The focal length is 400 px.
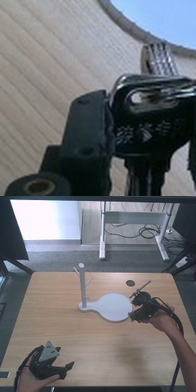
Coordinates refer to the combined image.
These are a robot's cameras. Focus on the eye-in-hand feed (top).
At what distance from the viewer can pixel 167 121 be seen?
111 millimetres

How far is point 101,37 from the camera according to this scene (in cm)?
24.5

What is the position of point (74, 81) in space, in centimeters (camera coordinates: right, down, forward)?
(-1.4, -1.0, 24.2)

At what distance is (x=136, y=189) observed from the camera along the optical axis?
0.117 meters

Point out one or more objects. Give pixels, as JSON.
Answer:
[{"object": "key ring", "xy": [164, 86]}]

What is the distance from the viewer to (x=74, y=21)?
246mm

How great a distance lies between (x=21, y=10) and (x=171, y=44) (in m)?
0.094

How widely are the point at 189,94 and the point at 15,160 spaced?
0.152 metres

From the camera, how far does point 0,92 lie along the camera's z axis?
24.1cm

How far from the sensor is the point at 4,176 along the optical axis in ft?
0.774

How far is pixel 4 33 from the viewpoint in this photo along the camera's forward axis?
245 mm

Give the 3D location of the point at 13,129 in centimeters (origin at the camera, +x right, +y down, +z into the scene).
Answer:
(-5.0, 1.8, 23.9)

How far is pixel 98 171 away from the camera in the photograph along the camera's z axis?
76mm
